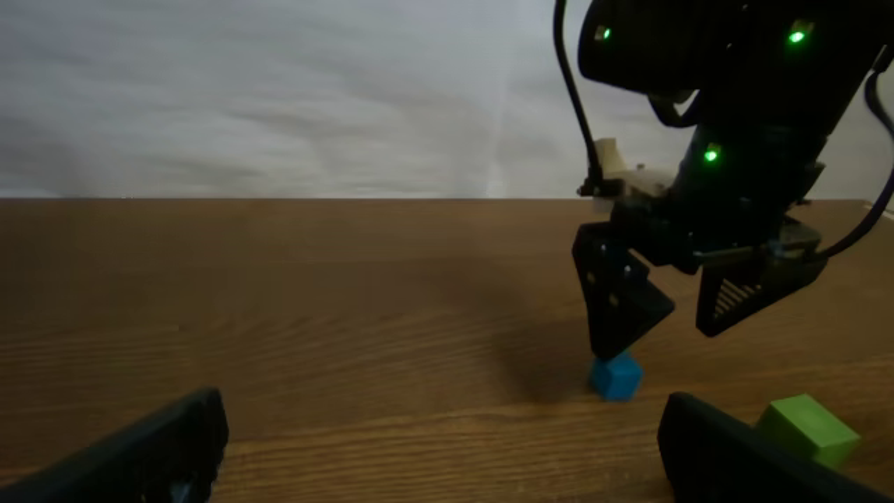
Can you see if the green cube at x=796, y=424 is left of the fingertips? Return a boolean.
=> False
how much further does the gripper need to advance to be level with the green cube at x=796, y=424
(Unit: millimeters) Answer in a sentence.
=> The green cube at x=796, y=424 lies ahead of the gripper tips, along the gripper axis, by 69 millimeters.
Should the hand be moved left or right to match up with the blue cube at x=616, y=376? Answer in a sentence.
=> To center on the blue cube at x=616, y=376, the arm must translate right.
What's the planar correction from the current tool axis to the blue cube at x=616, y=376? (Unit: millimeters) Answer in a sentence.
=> The sideways and vertical offset from the gripper's axis to the blue cube at x=616, y=376 is 122 millimeters to the right and 161 millimeters down.
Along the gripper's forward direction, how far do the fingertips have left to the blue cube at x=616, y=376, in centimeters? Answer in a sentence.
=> The approach-axis offset between the TCP and the blue cube at x=616, y=376 is 20.0 centimeters.
